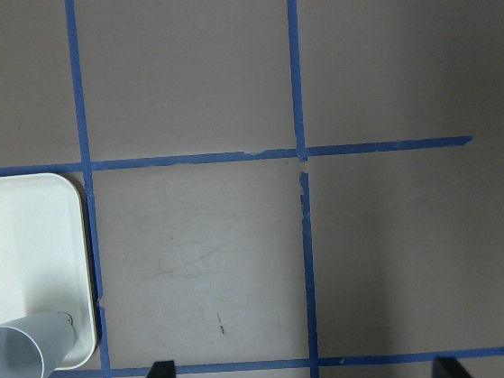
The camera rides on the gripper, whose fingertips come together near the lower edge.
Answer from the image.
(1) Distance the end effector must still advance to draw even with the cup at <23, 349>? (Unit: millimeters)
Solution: 280 mm
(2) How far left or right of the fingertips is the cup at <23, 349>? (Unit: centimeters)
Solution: Left: 28.2 cm
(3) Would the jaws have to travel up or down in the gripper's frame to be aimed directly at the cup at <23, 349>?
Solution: Down
